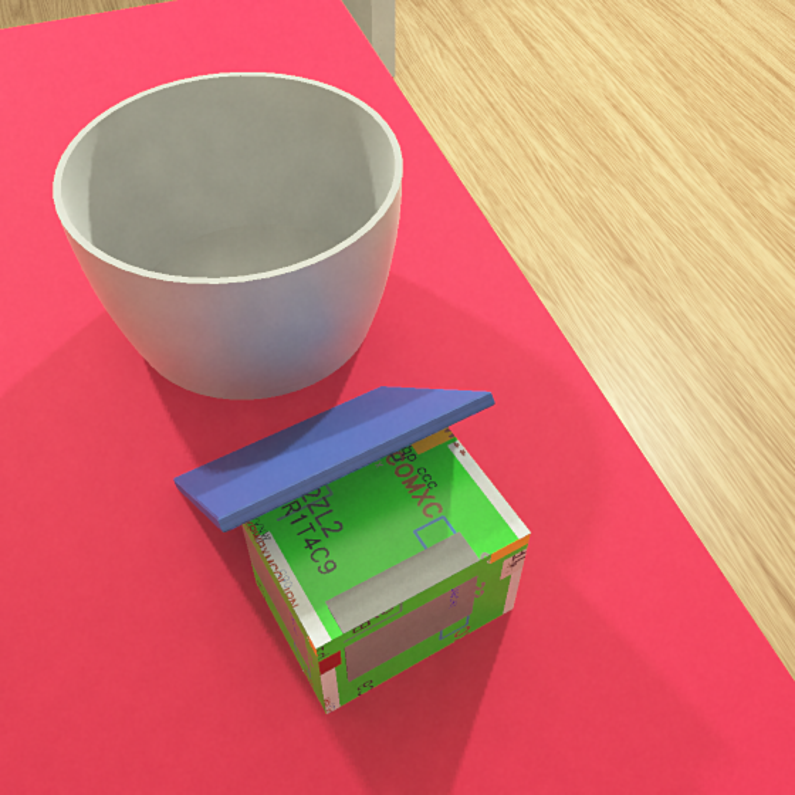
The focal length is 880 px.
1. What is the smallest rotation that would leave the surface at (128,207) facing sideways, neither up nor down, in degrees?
10
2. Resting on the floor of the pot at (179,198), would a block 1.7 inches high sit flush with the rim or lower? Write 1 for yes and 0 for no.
1
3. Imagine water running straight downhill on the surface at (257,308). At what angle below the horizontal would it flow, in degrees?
86
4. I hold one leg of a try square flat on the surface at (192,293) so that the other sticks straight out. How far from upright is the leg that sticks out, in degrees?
89
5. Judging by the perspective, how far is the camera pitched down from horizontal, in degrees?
51
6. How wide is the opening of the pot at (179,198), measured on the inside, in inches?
4.5
